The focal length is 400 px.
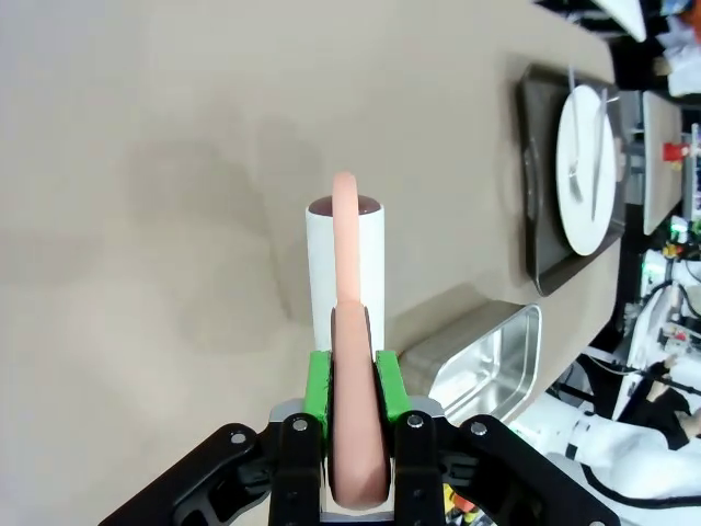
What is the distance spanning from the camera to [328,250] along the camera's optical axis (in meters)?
0.182

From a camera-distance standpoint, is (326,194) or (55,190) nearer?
(55,190)

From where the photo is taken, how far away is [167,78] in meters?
0.205

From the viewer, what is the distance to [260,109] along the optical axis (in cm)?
24.5

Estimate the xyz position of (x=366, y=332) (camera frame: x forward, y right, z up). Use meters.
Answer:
(0.147, 0.006, -0.024)

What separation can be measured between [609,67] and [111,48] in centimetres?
82.4

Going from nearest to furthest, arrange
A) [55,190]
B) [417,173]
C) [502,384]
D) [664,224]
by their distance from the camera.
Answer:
[55,190], [417,173], [502,384], [664,224]

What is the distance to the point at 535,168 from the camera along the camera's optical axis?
1.379 ft

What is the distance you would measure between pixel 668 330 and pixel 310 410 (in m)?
2.932

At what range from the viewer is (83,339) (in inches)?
7.92

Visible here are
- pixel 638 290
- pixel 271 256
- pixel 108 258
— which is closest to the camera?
pixel 108 258

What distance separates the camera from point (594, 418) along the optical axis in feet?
2.314

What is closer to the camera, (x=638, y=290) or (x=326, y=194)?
(x=326, y=194)

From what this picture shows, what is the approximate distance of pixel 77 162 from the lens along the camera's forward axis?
184 mm

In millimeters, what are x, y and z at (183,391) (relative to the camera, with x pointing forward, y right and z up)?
(245, -113, -83)

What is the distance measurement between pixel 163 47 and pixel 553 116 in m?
0.467

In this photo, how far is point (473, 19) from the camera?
1.148 ft

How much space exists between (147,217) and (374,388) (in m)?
0.171

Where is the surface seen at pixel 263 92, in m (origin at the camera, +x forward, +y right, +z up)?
(0.243, -0.057, 0.117)

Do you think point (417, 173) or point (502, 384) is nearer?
point (417, 173)

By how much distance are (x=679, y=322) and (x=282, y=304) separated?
3.179 meters

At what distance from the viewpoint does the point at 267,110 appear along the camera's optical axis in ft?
0.814

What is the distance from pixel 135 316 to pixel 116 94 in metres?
0.134
